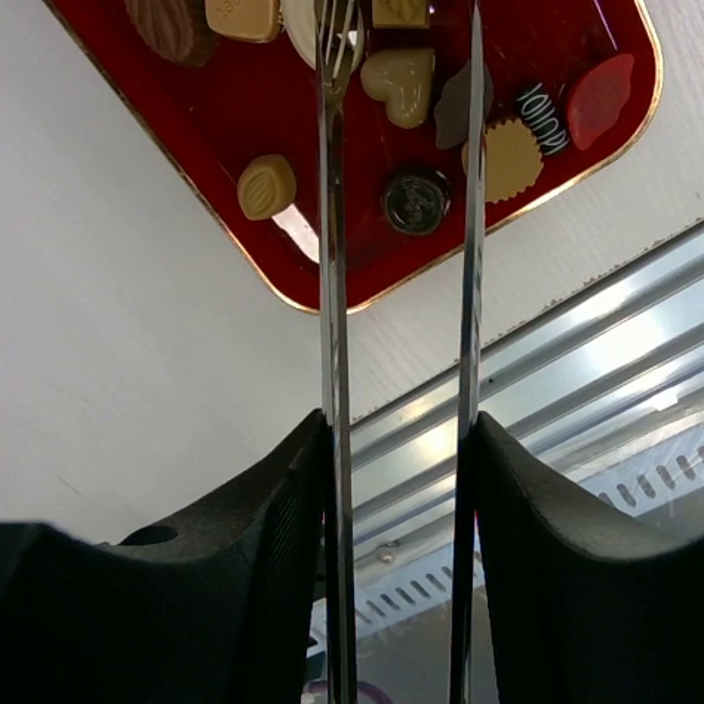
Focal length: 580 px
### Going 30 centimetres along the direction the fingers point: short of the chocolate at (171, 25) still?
No.

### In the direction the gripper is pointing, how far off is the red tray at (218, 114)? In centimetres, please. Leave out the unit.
13.6

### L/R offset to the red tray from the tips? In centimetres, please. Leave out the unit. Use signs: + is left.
7.1

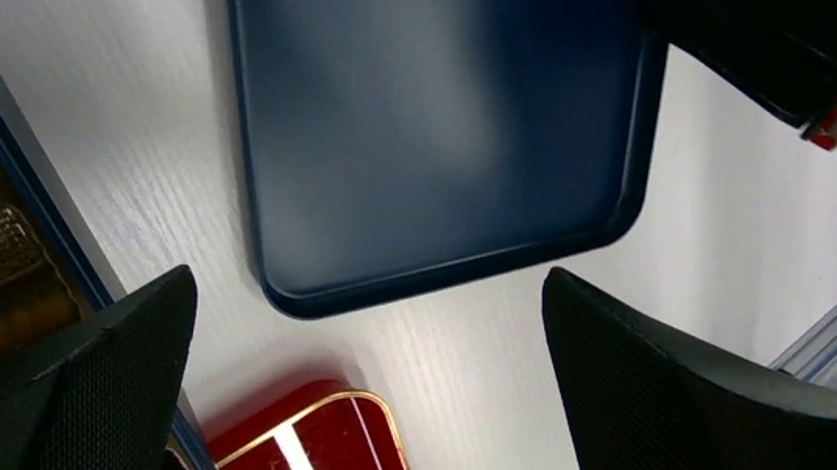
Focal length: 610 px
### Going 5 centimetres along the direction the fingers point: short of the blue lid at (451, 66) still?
Yes.

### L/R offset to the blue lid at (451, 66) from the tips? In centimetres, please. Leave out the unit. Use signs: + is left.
-3.2

